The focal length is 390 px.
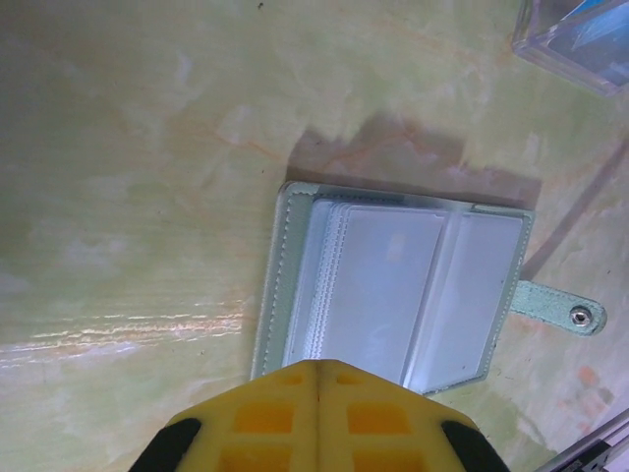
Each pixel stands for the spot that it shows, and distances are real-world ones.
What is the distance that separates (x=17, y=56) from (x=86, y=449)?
0.361ft

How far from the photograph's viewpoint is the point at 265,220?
0.128m

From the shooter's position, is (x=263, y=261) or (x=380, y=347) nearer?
(x=263, y=261)

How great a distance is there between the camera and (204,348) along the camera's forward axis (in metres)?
0.129

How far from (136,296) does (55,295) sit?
0.78 inches

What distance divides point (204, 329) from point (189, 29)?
0.293ft

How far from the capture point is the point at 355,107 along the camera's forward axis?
0.135 m

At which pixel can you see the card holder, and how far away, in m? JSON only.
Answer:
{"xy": [393, 285], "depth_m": 0.152}

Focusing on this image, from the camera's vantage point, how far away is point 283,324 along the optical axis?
0.134 m

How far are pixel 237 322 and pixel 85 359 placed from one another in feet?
0.151

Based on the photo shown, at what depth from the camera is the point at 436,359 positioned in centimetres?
19.5

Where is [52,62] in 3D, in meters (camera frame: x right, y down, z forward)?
(-0.060, -0.039, 0.087)

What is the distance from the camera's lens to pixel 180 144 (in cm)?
10.7

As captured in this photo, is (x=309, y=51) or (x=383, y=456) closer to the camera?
(x=383, y=456)

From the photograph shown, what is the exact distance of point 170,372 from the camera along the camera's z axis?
125 millimetres

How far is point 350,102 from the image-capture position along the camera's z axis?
13.3cm

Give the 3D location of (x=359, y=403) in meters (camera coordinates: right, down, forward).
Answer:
(0.008, 0.031, 0.071)

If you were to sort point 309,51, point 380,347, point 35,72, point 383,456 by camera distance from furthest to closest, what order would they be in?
point 380,347, point 309,51, point 35,72, point 383,456
